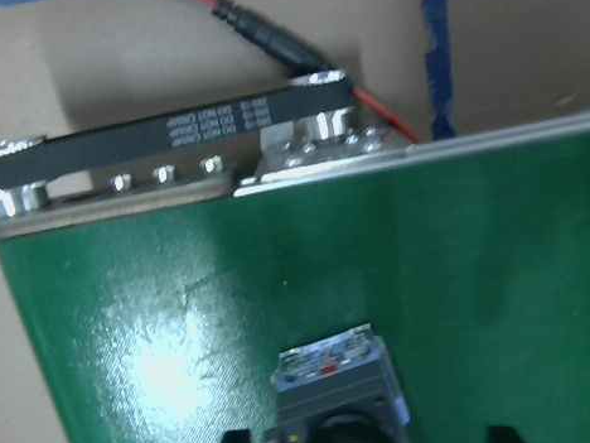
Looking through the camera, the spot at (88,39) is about 23.3 centimetres away.
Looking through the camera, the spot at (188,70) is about 23.6 centimetres away.
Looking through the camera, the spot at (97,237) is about 18.1 centimetres away.
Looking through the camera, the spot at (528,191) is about 17.6 centimetres away.
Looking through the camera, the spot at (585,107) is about 24.0 centimetres away.
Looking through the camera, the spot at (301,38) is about 23.2 centimetres away.
